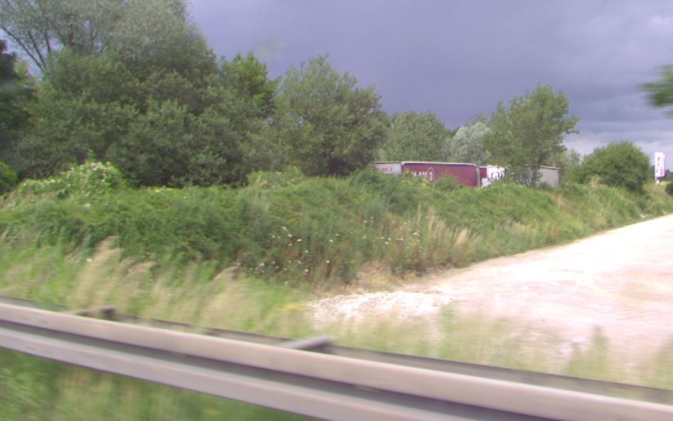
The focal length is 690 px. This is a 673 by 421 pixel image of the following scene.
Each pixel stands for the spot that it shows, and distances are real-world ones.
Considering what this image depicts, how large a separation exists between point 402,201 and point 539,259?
6.86 meters

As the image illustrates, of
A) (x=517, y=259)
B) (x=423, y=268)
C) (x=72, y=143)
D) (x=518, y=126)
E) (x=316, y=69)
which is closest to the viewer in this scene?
(x=423, y=268)

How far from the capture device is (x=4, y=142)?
32.3 m

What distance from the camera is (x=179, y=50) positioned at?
32518 millimetres

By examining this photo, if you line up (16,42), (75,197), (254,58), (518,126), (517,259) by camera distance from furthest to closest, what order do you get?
(518,126) → (254,58) → (16,42) → (517,259) → (75,197)

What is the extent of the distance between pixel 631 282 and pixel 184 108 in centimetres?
2040

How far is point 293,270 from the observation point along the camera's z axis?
20848 millimetres

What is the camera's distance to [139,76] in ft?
106

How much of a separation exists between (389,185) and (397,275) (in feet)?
21.7

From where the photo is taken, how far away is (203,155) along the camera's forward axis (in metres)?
30.3

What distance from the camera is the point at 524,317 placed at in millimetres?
17365

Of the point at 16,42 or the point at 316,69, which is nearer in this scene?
the point at 16,42

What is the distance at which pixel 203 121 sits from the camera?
1267 inches

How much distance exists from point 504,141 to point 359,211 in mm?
24621

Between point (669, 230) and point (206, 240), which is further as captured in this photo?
point (669, 230)

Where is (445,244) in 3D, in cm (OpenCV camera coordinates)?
(459, 141, 2870)

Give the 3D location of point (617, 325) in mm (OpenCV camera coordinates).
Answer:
(6741, 2659, 15892)

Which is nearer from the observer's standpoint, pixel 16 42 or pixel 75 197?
pixel 75 197

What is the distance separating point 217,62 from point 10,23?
876 centimetres

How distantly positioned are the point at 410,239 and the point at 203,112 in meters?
12.6

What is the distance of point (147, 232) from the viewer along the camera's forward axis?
18463 millimetres

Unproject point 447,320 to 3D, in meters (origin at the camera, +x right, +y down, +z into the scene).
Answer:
(2.88, 2.72, 17.56)

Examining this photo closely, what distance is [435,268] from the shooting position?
2756 cm
